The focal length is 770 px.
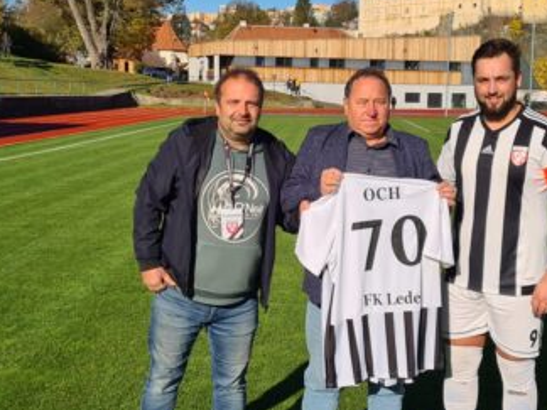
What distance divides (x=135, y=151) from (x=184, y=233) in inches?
637

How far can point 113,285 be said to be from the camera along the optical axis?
707 cm

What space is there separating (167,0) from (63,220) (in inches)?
1889

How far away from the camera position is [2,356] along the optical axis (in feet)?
17.2

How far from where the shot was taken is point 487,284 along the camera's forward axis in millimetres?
3347

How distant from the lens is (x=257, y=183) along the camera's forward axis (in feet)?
11.1

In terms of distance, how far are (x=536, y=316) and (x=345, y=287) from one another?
0.85 meters

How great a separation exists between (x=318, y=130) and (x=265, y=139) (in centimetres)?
24

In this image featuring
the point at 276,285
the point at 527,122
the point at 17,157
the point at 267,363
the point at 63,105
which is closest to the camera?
the point at 527,122

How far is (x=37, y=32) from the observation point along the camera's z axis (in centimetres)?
6526

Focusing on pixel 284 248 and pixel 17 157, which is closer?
pixel 284 248

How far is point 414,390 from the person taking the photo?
15.6ft

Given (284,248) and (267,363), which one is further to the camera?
(284,248)

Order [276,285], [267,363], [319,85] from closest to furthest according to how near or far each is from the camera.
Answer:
[267,363], [276,285], [319,85]

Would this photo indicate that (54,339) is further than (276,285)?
No

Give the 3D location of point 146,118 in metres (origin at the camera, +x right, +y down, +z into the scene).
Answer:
(-5.40, -3.68, 33.86)

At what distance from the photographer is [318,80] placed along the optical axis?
244 ft

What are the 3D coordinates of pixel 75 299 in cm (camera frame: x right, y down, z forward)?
(-164, 79, 662)

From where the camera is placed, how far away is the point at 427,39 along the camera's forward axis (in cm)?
7448

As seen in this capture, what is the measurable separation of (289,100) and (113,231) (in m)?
51.1

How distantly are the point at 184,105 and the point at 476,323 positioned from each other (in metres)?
43.0

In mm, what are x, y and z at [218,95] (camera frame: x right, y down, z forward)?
(-229, -468, 3350)

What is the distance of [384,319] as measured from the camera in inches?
132
